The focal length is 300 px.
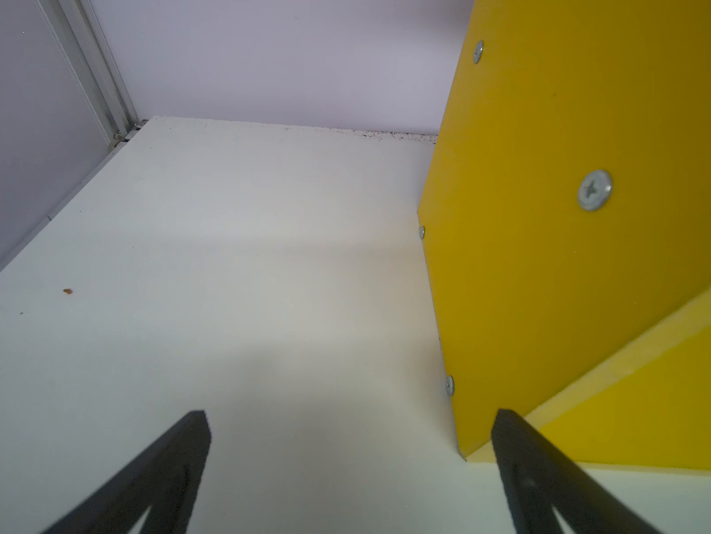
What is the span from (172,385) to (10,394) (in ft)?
0.278

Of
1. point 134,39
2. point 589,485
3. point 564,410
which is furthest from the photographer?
point 134,39

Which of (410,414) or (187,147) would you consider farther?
(187,147)

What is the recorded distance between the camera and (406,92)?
0.383m

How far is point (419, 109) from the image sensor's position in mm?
398

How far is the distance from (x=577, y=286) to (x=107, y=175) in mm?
383

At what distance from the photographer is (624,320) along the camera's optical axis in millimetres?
77

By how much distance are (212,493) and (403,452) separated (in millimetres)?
97

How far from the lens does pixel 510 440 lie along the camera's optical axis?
0.289 feet

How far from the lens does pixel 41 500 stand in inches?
5.41

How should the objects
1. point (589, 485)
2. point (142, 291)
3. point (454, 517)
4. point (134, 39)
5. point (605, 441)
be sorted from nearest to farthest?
point (589, 485)
point (454, 517)
point (605, 441)
point (142, 291)
point (134, 39)

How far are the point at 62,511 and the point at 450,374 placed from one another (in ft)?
0.671

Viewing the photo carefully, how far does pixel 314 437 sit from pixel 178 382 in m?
0.086

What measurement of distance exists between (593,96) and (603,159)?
20 mm

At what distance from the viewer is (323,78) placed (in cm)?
37.0

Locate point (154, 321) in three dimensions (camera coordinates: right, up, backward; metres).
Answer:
(-0.135, -0.034, -0.198)

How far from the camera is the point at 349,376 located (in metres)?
0.188

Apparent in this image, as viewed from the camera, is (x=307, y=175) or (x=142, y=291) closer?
(x=142, y=291)

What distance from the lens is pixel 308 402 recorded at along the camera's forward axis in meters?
0.175

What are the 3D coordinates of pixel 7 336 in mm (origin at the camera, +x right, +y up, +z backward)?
(-219, -41, -183)

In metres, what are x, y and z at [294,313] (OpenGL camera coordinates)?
(-0.043, -0.030, -0.212)

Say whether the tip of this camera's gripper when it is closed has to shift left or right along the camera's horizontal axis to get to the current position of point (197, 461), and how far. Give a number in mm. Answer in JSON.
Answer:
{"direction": "left", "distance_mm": 46}

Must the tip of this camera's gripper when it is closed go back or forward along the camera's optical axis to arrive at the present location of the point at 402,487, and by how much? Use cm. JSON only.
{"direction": "forward", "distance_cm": 5.8}

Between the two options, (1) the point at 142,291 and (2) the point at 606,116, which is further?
(1) the point at 142,291

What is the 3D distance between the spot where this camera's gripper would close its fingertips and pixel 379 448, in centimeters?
8.2

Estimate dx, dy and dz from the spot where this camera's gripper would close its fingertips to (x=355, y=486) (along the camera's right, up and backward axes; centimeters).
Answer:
(0.2, -5.6, -5.6)

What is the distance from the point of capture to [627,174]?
0.258ft
